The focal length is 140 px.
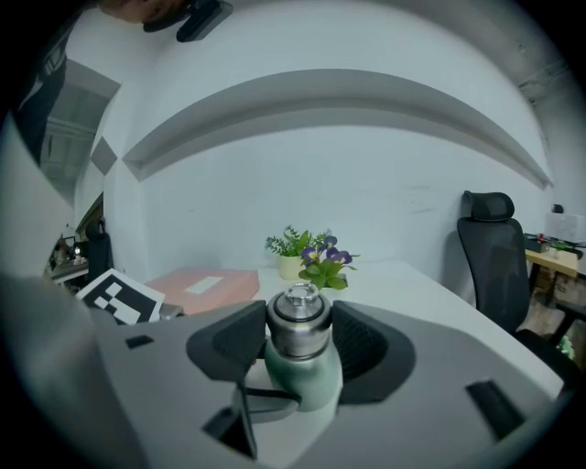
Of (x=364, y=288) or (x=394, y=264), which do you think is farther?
(x=394, y=264)

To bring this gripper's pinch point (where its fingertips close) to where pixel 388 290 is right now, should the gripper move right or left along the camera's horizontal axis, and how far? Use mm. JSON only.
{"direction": "right", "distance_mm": 241}

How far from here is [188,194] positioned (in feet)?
1.852

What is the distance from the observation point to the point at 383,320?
0.214 feet

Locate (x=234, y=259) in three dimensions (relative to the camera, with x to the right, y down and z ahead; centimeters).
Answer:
(-28.0, 11.9, 57.7)

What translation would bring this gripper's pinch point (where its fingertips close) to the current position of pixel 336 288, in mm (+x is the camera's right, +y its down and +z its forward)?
(73, 42, 117)

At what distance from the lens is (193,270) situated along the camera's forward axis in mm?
372

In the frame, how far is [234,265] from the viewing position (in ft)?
1.906

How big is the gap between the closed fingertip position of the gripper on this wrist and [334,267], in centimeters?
14.2

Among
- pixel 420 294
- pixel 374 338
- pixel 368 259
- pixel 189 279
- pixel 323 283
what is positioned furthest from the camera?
pixel 368 259

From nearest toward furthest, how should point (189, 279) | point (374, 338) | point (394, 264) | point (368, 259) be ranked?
point (374, 338)
point (189, 279)
point (394, 264)
point (368, 259)

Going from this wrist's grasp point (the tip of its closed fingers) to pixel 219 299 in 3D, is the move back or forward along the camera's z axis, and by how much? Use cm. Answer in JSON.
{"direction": "forward", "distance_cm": 12.4}

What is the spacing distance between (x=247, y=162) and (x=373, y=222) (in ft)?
1.831

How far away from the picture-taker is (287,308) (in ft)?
0.325

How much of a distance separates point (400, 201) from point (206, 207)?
83.7cm

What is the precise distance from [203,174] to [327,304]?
718 mm

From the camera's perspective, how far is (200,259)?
0.601m

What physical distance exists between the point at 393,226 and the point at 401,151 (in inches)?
12.61

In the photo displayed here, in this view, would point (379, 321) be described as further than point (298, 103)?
No

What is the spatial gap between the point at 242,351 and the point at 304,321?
0.159ft

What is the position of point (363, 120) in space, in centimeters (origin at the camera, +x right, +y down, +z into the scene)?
(26.9, -46.3, 44.5)

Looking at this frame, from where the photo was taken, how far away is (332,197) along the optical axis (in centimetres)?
50.2

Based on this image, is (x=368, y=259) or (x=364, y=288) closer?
(x=364, y=288)

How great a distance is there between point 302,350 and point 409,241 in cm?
61.8

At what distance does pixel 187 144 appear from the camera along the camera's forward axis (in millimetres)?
533

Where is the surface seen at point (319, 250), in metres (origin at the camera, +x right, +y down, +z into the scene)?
(0.042, 0.035, 0.267)

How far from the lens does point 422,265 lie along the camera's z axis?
494 millimetres
